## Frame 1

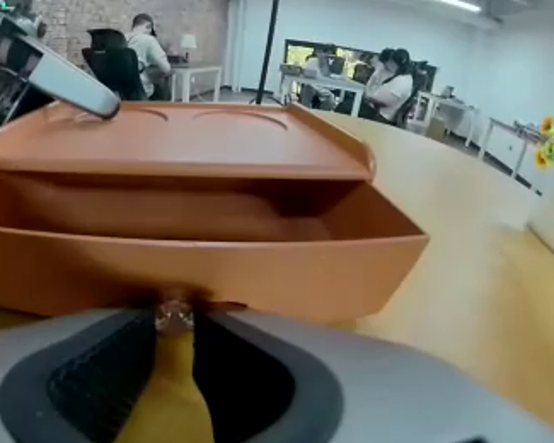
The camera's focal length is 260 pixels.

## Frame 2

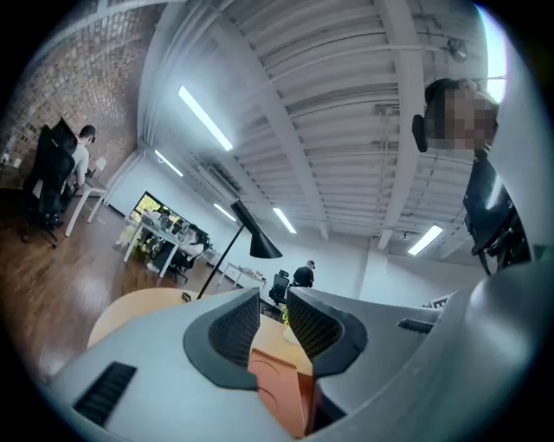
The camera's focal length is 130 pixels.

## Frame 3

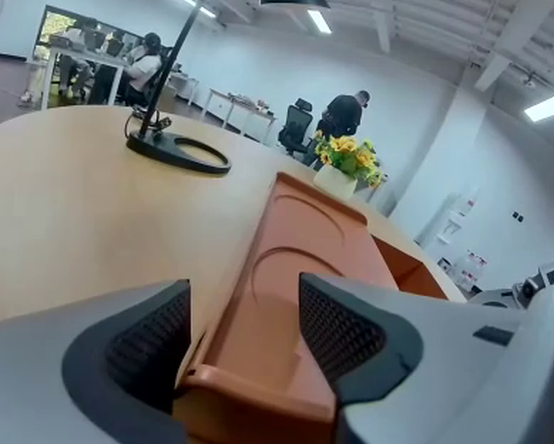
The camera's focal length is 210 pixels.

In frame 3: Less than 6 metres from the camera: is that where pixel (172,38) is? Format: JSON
{"value": true}
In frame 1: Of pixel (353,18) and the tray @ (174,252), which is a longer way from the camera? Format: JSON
{"value": "pixel (353,18)"}
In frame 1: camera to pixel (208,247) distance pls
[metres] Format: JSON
{"value_m": 0.10}
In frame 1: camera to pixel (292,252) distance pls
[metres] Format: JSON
{"value_m": 0.12}
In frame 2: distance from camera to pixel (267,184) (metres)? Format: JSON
{"value_m": 3.19}
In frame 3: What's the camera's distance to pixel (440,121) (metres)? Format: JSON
{"value_m": 2.68}
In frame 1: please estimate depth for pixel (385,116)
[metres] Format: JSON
{"value_m": 2.52}
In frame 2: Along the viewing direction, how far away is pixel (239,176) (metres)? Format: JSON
{"value_m": 3.04}
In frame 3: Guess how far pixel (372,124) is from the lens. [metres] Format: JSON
{"value_m": 3.13}
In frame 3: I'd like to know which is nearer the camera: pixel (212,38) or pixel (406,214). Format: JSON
{"value": "pixel (406,214)"}
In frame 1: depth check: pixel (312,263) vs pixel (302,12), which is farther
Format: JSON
{"value": "pixel (302,12)"}
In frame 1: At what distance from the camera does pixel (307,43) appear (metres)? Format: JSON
{"value_m": 4.56}
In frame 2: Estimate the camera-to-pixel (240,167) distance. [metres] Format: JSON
{"value_m": 2.96}
